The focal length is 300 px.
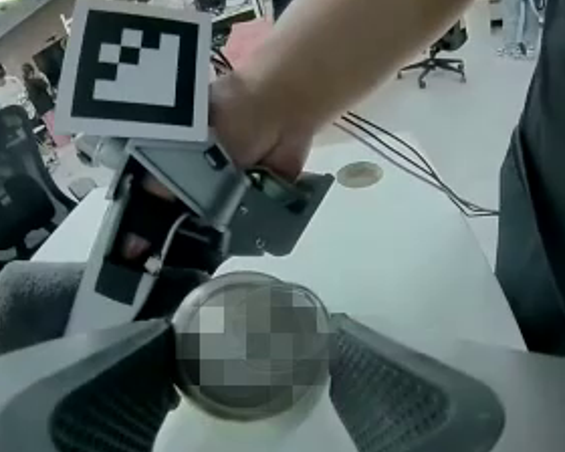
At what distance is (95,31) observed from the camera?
0.321ft

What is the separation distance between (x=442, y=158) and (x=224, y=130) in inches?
74.62

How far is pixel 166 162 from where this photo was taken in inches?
4.71

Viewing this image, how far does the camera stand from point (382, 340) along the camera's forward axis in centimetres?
10.1

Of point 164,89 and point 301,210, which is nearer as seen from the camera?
point 164,89

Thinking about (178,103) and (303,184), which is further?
(303,184)

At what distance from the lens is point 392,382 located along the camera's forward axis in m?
0.088

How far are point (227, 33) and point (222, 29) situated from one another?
7.9cm

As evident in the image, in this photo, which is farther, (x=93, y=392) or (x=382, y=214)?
(x=382, y=214)

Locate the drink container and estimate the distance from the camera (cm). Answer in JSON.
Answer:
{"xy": [249, 348], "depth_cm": 11.0}

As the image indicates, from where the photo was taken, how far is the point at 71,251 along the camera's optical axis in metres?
0.414

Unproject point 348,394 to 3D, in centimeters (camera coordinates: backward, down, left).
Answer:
(-11.1, 6.3, -2.5)

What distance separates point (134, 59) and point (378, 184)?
0.311 metres

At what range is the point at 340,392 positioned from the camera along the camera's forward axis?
11.4 centimetres

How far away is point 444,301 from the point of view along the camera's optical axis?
9.25 inches

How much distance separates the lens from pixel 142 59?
108 mm

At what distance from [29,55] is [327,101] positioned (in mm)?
5992

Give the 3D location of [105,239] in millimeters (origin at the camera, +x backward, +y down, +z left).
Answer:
(-125, 8, 79)
